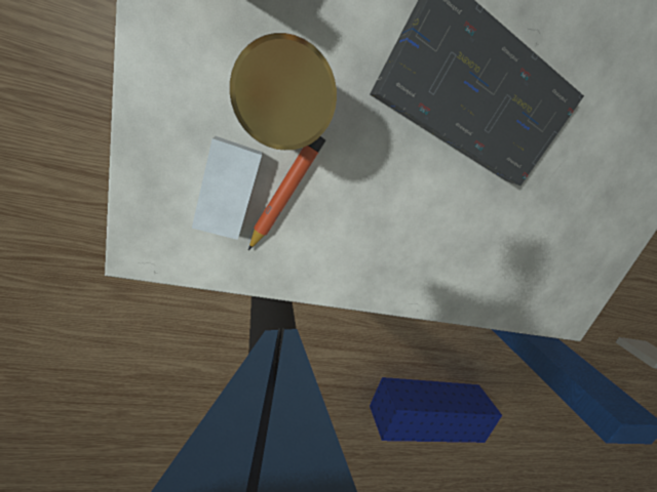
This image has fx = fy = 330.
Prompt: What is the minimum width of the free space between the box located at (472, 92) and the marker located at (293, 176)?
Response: Roughly 6cm

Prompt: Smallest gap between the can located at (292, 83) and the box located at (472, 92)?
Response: Roughly 6cm

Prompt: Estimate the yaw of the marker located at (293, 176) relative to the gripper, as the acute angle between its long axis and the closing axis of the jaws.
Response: Roughly 54 degrees

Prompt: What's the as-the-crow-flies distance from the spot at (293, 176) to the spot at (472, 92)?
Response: Roughly 20cm

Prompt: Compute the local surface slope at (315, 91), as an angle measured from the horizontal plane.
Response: Roughly 0 degrees

